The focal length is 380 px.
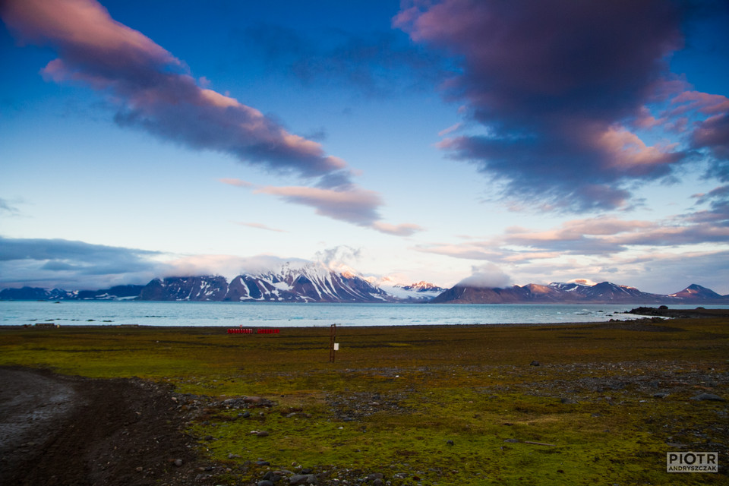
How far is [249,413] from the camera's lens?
1611 centimetres

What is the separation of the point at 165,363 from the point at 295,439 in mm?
27719

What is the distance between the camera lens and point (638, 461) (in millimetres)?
10117

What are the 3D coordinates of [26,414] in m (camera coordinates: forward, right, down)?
(17.38, -15.37, 7.81)

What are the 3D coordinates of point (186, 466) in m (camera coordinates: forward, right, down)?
(10.85, -5.05, 6.35)

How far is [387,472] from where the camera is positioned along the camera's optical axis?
388 inches

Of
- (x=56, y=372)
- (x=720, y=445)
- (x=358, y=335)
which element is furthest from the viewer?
(x=358, y=335)

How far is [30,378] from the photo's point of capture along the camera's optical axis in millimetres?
27219

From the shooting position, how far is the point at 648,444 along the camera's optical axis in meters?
11.3

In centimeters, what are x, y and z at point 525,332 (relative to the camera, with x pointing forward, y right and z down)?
(7694, 3231, 1795)

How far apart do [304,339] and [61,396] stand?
45.0m

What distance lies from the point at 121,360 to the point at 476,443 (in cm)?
3741

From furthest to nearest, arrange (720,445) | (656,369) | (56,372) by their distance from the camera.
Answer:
(56,372) > (656,369) > (720,445)

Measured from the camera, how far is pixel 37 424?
1585 centimetres

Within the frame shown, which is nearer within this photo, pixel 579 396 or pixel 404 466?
pixel 404 466

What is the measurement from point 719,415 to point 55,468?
71.7 ft

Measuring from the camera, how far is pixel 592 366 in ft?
91.8

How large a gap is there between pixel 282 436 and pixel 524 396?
11832 mm

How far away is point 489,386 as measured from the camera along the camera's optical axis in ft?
69.1

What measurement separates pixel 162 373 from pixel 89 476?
67.4ft

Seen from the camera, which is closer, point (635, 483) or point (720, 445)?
point (635, 483)

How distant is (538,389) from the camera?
1978 centimetres
